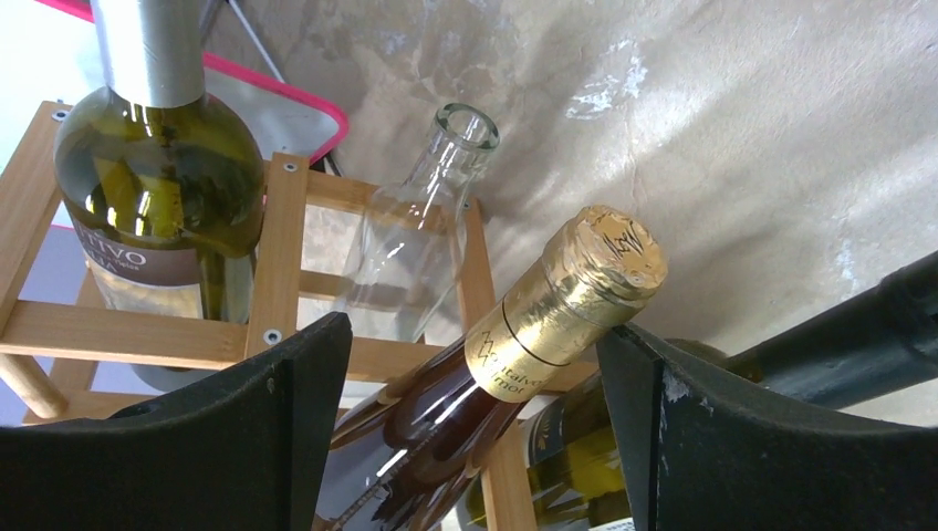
**Question:** If the image is covered over from the top downward, is the olive-green wine bottle @ column 157, row 155 hidden before the dark bottle @ column 415, row 439?
**Answer:** yes

**Question:** In the camera's image, would moving the dark bottle @ column 415, row 439 straight to the left head it toward the olive-green wine bottle @ column 157, row 155?
**Answer:** yes

**Question:** If a vertical line through the gripper splits the frame and I delete the piece holding the olive-green wine bottle @ column 157, row 155, is it the left or right piece that gets deleted?
**Answer:** left

